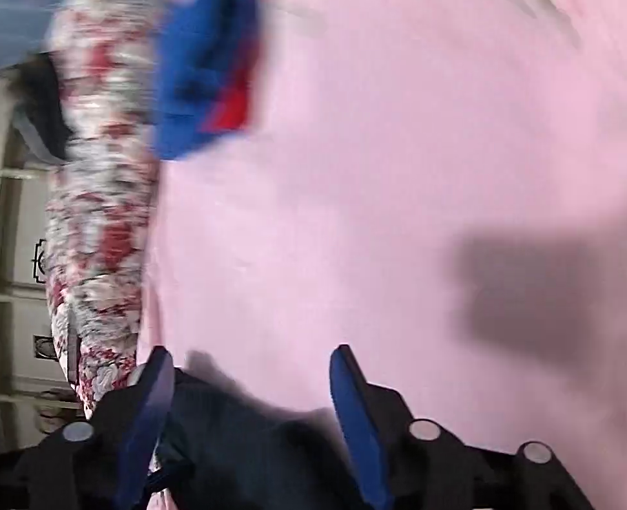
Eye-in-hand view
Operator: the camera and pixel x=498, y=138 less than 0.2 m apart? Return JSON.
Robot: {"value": true}
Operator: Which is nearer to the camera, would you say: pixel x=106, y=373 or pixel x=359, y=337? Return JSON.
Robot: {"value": "pixel x=359, y=337"}
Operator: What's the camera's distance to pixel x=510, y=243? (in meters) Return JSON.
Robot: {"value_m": 0.120}
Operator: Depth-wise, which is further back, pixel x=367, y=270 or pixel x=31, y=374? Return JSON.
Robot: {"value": "pixel x=31, y=374"}
